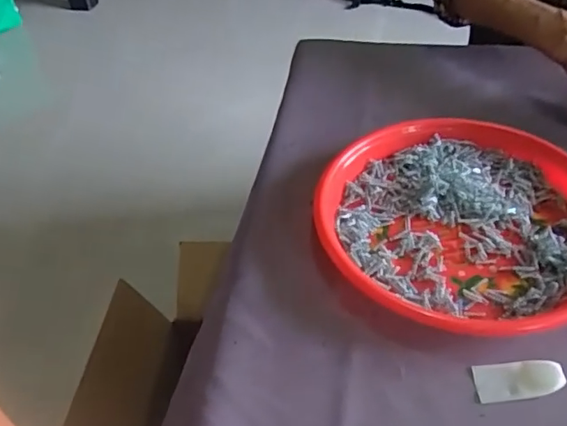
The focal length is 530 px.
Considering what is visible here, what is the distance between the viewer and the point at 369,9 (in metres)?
1.860

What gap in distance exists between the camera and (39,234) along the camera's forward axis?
134.2cm

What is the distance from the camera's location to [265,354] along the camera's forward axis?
37.5 cm

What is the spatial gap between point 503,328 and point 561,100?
1.001 ft

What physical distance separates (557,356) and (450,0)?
0.428 m

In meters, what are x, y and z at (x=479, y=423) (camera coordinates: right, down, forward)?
(0.123, 0.132, 0.330)

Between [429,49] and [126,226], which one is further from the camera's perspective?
[126,226]

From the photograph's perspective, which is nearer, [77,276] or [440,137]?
[440,137]

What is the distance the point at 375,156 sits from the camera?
50.6 centimetres

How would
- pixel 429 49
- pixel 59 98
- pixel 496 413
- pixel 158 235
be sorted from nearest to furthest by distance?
1. pixel 496 413
2. pixel 429 49
3. pixel 158 235
4. pixel 59 98

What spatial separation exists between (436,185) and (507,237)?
0.242 feet

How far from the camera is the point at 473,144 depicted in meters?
0.503

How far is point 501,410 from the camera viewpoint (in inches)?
13.12

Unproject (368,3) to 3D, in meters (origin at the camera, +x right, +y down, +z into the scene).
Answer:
(0.296, -0.724, 1.840)

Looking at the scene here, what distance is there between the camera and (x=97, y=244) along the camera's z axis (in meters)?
1.349

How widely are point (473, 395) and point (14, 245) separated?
126.5cm

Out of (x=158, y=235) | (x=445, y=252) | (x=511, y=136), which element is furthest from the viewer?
(x=158, y=235)

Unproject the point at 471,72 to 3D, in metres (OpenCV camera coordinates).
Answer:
(0.220, -0.165, 0.617)

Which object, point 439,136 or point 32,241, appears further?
point 32,241

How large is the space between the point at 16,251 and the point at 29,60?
84.6cm

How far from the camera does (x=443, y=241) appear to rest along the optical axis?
430 millimetres

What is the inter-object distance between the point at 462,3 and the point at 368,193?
0.293 meters

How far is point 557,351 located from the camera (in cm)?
35.3
